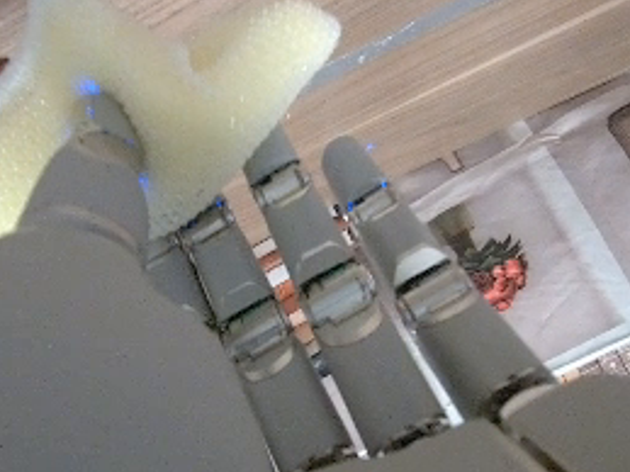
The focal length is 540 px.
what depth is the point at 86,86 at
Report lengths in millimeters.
122 mm
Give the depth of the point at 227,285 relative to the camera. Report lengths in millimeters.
131 mm
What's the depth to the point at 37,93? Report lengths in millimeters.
122 mm
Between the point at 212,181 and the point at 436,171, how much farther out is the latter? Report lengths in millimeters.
489 mm
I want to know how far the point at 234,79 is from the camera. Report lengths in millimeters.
128 mm
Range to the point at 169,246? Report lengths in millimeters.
139 mm
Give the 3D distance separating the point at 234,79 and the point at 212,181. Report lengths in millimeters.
22 mm
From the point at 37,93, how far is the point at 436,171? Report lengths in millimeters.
537 mm
